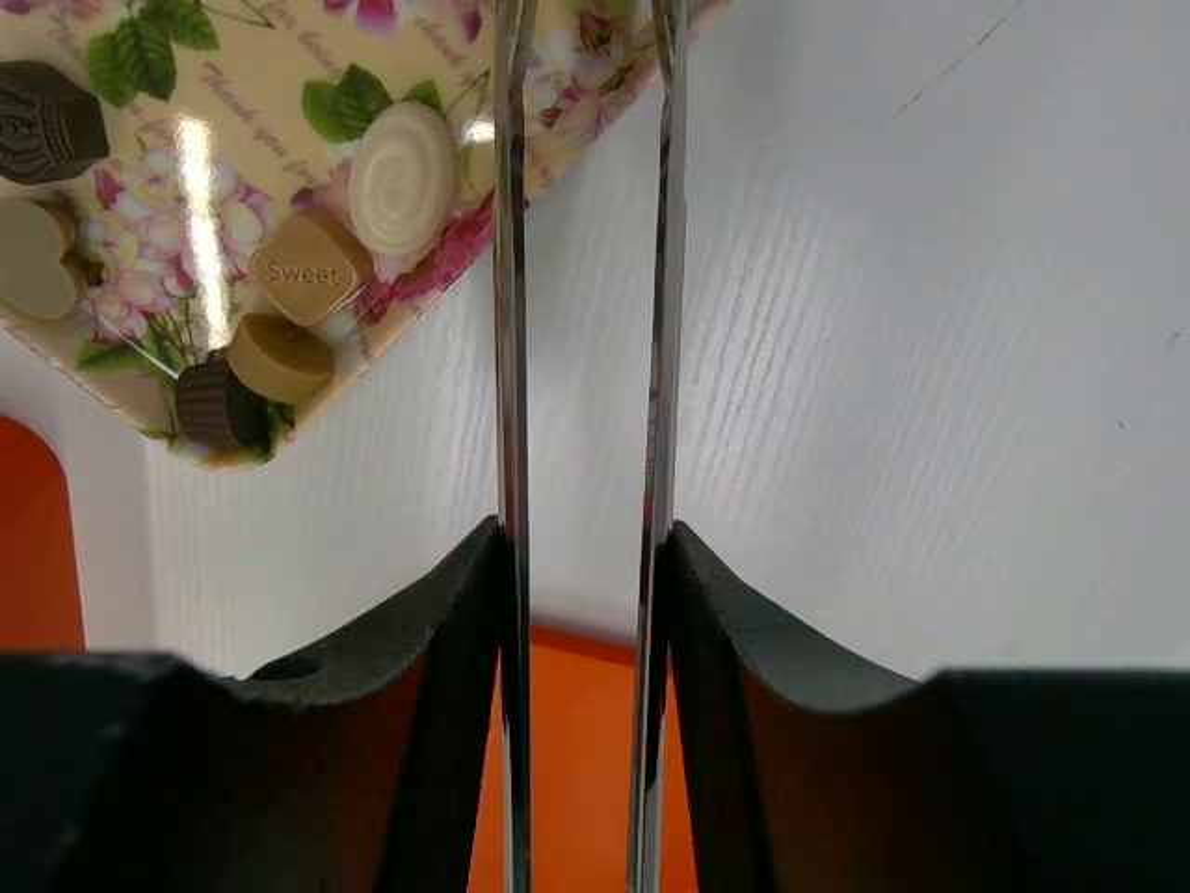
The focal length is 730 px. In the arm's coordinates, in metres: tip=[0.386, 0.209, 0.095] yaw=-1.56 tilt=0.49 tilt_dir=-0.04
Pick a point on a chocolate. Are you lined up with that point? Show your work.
Chocolate: pixel (408, 179)
Spot straight below the gripper: (582, 412)
Gap right in the image ≈ -0.042 m
Gap up in the image ≈ 0.066 m
Image right, in the arm's axes = (cos(yaw), sin(yaw)) = (cos(-1.56), sin(-1.56)) = (0.011, -1.000)
Image up, in the arm's axes = (-sin(yaw), cos(yaw)) = (1.000, 0.011)
Move = gap right × image right + gap up × image up = -0.042 × (0.011, -1.000) + 0.066 × (1.000, 0.011) = (0.066, 0.043) m
Target = tip + move = (0.386, 0.209) + (0.066, 0.043) = (0.452, 0.252) m
Length of the move = √(0.066² + 0.043²) = 0.079 m
Lined up (within 0.02 m)? 0.079 ≥ 0.02, so no
